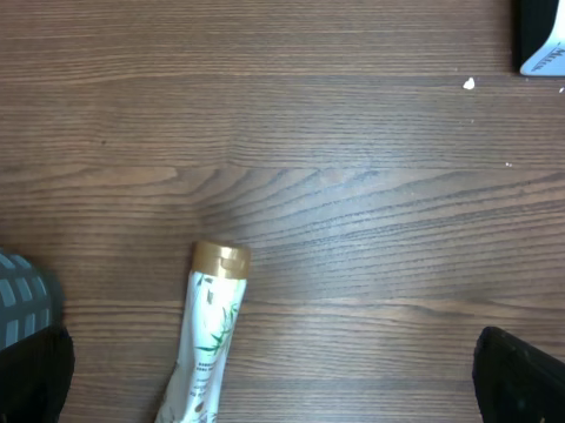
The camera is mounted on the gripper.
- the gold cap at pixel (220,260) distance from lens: 301 millimetres.
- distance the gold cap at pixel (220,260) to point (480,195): 249 millimetres.
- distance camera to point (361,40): 368 millimetres.
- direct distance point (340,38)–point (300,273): 227 millimetres.
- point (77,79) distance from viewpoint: 354 millimetres.
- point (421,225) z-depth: 359 millimetres.
